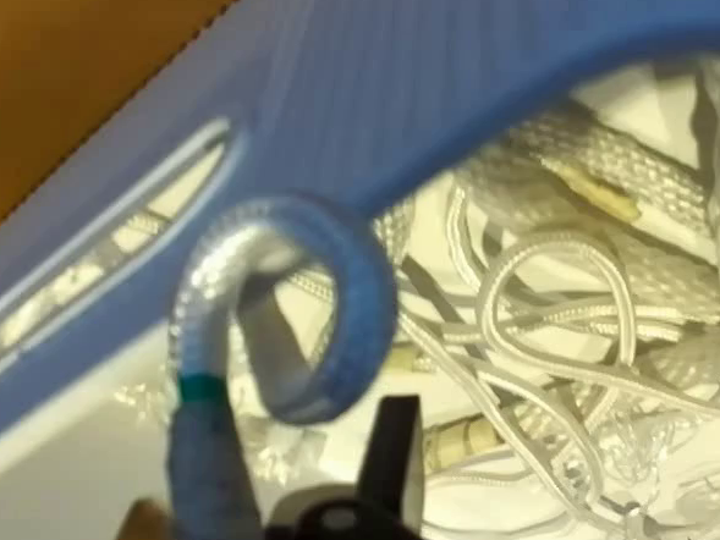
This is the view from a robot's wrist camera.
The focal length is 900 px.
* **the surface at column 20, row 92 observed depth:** 303 millimetres
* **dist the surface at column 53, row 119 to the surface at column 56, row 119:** 1 millimetre
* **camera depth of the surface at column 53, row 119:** 309 millimetres
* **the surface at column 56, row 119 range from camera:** 309 millimetres
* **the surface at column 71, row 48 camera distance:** 293 millimetres
